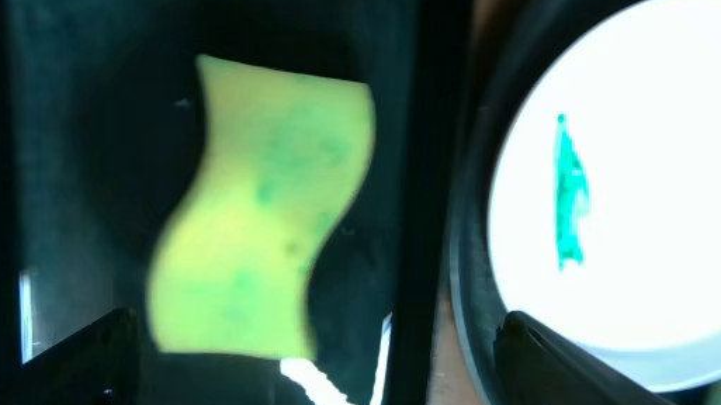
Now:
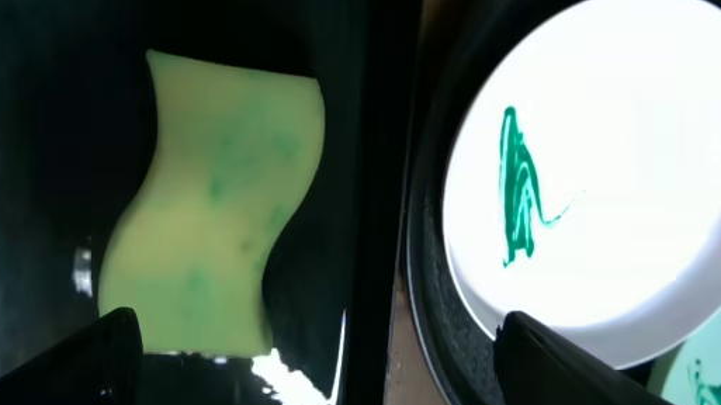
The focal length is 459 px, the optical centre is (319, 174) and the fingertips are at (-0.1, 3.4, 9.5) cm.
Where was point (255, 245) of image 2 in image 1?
[300, 248]
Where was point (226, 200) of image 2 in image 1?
[273, 202]
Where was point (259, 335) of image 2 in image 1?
[303, 337]
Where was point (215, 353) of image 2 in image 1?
[258, 354]
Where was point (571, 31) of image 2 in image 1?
[627, 34]
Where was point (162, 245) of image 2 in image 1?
[208, 245]
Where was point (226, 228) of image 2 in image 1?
[273, 230]
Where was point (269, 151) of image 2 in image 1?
[316, 154]
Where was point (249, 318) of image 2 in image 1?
[293, 320]
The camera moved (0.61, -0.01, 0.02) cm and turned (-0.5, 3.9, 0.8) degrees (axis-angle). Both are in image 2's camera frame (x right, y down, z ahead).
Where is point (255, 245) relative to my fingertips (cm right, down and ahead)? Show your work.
Match in image 1: (300, 248)
Lens distortion: small
Corrected for the turn = (300, 248) rotated by (0.5, -3.9, -0.8) degrees = (270, 245)
Shift in x = 270 - 255 = 15 px
Pixels from centre = 270 - 319 = -49 px
Depth = (focal length * move right - pixels from centre * move ahead) / shift = (459 * 0.61 - (-49) * 0.02) / 15 = (279.99 - (-0.98)) / 15 = 280.97 / 15 = 18.7 cm
Right of the camera = (x - centre x) * depth / focal length = (255 - 319) * 18.7 / 459 = -2.6 cm
Down from the camera = (y - centre y) * depth / focal length = (245 - 174) * 18.7 / 459 = 2.9 cm
From the fingertips = (right, down, depth) - fingertips = (-2.6, 2.9, 18.7) - (-0.1, 3.4, 9.5) = (-2.5, -0.5, 9.2) cm
Would closing now pinch that exact spot? no
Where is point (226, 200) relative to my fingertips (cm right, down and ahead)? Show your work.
Match in image 1: (273, 202)
Lens distortion: small
Corrected for the turn = (273, 202) rotated by (0.5, -3.9, -0.8) degrees = (242, 199)
Shift in x = 242 - 226 = 16 px
Pixels from centre = 242 - 319 = -77 px
Depth = (focal length * move right - pixels from centre * move ahead) / shift = (459 * 0.61 - (-77) * 0.02) / 16 = (279.99 - (-1.54)) / 16 = 281.53 / 16 = 17.6 cm
Right of the camera = (x - centre x) * depth / focal length = (226 - 319) * 17.6 / 459 = -3.6 cm
Down from the camera = (y - centre y) * depth / focal length = (200 - 174) * 17.6 / 459 = 1.0 cm
From the fingertips = (right, down, depth) - fingertips = (-3.6, 1.0, 17.6) - (-0.1, 3.4, 9.5) = (-3.5, -2.4, 8.1) cm
Would closing now pinch that exact spot? no
